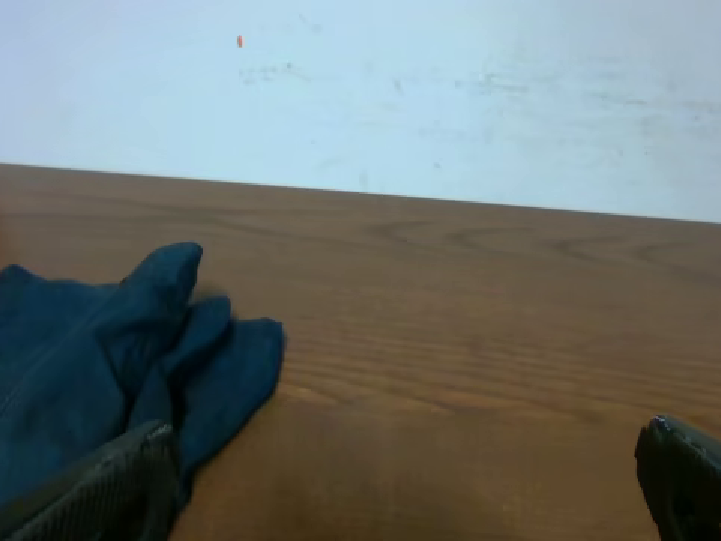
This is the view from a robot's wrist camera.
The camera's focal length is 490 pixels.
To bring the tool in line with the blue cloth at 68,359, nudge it left.
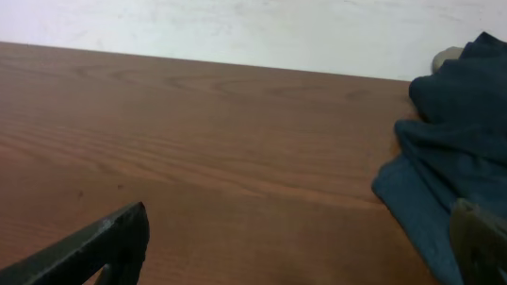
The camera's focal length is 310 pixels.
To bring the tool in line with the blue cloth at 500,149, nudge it right.
